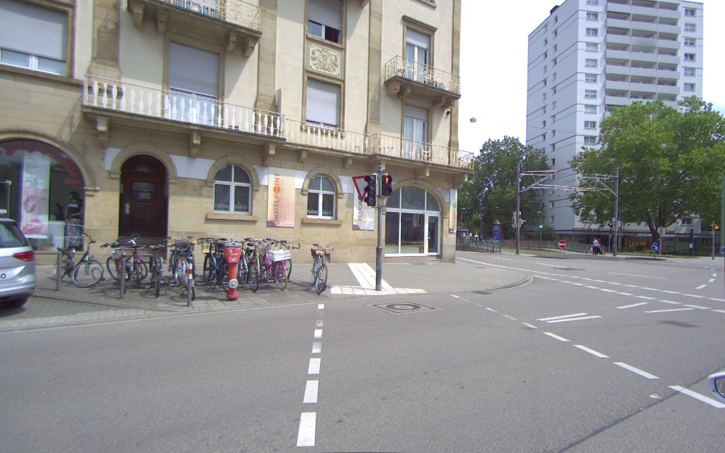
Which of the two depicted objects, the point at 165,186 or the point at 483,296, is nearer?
the point at 483,296

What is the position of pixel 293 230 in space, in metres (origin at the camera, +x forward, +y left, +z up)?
(15.00, 2.89, -0.06)

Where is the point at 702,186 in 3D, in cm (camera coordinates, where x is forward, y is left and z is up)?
(4578, -4157, 502)

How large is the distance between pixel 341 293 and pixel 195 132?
24.6ft

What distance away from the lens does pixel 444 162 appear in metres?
18.1

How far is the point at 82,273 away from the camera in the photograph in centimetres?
990

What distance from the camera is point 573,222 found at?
67874 millimetres

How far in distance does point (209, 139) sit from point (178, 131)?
101cm

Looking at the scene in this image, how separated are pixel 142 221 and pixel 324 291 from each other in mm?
9594

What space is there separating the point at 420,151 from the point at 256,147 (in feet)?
26.7

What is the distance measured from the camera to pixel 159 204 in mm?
14873

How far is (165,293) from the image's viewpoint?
27.2 ft

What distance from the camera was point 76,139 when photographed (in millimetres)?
11261

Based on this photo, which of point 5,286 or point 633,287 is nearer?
point 5,286

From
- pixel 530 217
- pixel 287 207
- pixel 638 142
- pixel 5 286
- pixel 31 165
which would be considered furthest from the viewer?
pixel 530 217

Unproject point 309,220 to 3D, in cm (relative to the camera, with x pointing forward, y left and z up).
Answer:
(1530, 232, 34)

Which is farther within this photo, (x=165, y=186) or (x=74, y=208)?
(x=165, y=186)

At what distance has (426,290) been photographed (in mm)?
10290

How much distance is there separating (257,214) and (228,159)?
2.19 m

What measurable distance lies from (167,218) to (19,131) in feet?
14.4

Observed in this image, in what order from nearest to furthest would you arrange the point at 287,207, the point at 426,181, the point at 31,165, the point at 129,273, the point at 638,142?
the point at 129,273
the point at 31,165
the point at 287,207
the point at 426,181
the point at 638,142

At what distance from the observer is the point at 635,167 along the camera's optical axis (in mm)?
50064

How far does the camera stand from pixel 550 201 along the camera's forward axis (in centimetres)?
7506
